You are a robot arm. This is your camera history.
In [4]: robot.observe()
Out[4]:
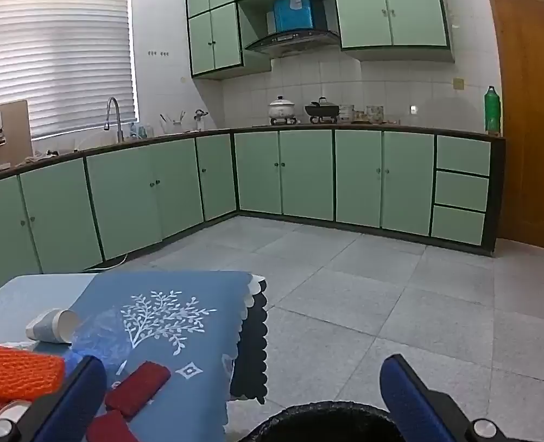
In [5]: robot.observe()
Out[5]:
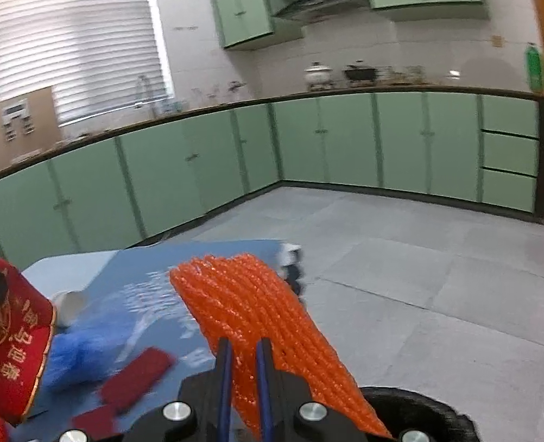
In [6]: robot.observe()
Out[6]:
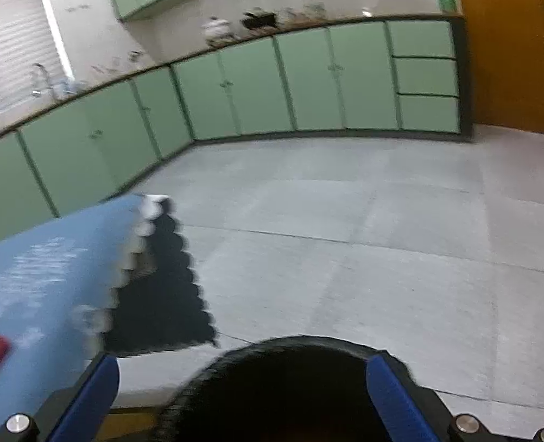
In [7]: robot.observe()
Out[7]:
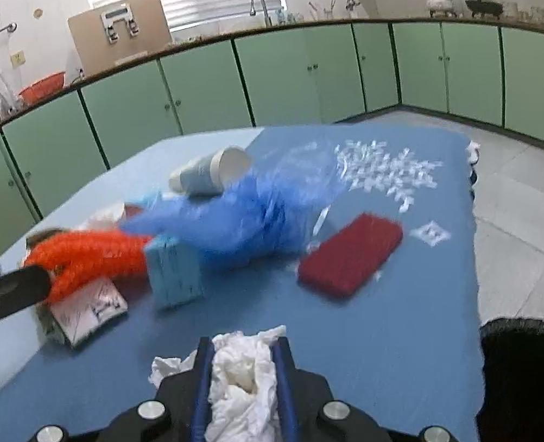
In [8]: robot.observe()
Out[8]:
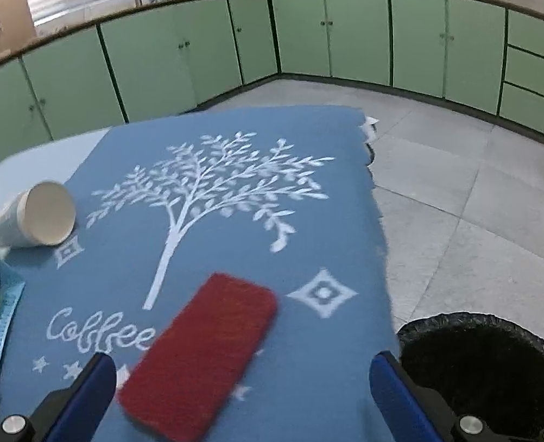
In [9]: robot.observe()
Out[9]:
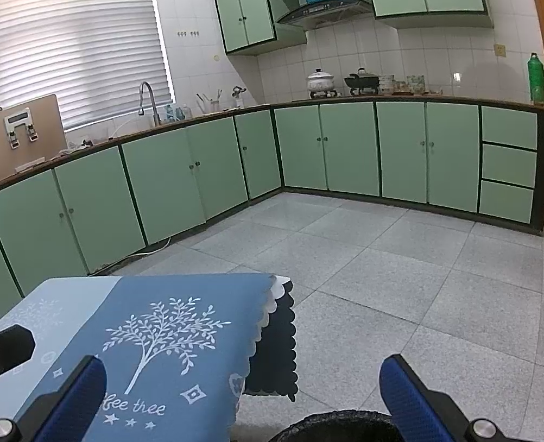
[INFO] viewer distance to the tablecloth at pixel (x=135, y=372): 0.4 m.
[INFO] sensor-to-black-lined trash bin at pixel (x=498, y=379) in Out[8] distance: 0.4 m.
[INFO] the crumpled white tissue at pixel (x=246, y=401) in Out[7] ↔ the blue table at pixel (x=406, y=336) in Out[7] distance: 0.1 m.
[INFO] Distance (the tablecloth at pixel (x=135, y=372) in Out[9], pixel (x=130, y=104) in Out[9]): 2.4 m.
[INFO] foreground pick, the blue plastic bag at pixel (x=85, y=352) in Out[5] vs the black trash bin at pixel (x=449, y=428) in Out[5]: The blue plastic bag.
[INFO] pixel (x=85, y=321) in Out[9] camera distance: 0.5 m.
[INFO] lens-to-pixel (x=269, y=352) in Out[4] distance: 1.1 m.
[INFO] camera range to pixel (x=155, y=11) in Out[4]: 2.5 m.
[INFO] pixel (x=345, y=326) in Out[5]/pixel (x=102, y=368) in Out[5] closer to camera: Pixel (x=102, y=368) in Out[5].
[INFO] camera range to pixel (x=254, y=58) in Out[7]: 1.8 m.
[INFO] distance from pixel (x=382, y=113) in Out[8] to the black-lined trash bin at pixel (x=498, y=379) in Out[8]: 1.6 m.
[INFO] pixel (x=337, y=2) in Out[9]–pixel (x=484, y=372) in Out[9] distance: 2.3 m.
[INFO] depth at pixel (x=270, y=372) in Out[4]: 1.0 m.
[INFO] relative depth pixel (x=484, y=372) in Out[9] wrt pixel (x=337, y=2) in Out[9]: -1.2 m.
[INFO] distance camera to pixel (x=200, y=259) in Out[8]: 0.2 m.
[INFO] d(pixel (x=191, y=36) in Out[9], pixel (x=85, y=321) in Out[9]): 2.8 m.
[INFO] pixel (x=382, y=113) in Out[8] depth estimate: 1.7 m.
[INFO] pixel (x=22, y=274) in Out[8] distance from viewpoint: 0.2 m.
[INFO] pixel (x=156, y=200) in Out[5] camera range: 2.0 m.
